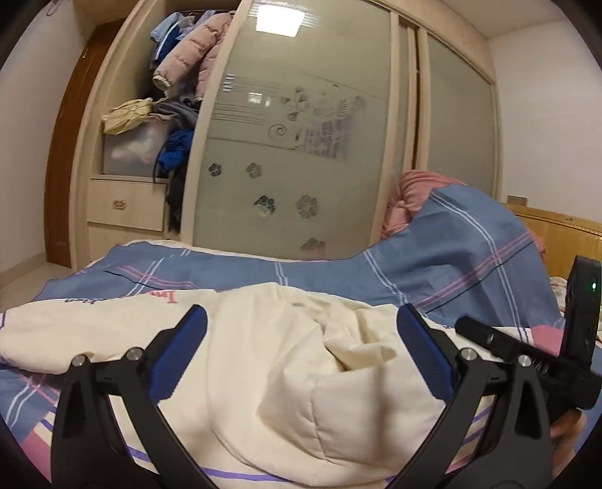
Which is nearer in depth, the blue plaid cover near x=433, y=260 or the pink blanket near x=414, y=188?
a. the blue plaid cover
b. the pink blanket
a. the blue plaid cover

Along the viewing direction, how far away is the spot at x=187, y=122?
a. 0.356 m
b. 0.771 m
c. 0.164 m
b. 0.771 m

Distance, the spot at x=262, y=69 to the blue plaid cover near x=433, y=260?
a. 3.274 m
b. 0.481 m
c. 1.727 m
d. 0.911 m
d. 0.911 m

What's the z-distance of the spot at x=143, y=160 from the camera?
a. 0.763 m
b. 0.435 m
a. 0.763 m

If I'm looking through this camera, how far away is the spot at x=262, y=69?
a. 0.728 m
b. 0.461 m
a. 0.728 m

From where this photo was taken, how far away is the spot at x=382, y=237?
a. 1.810 m
b. 0.275 m
c. 0.966 m
d. 0.516 m
c. 0.966 m

